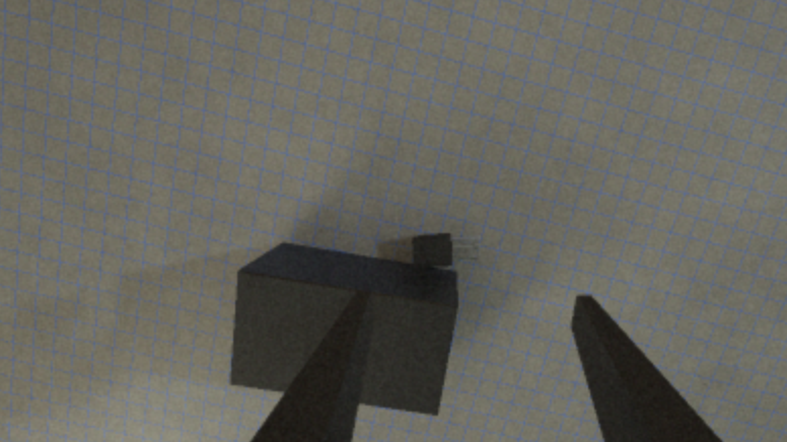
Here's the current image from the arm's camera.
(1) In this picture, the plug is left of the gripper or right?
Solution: left
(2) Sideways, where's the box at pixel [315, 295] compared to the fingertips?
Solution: 66 mm left
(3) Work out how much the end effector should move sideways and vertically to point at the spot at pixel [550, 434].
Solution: 52 mm right, 144 mm down
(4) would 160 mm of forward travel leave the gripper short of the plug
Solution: no
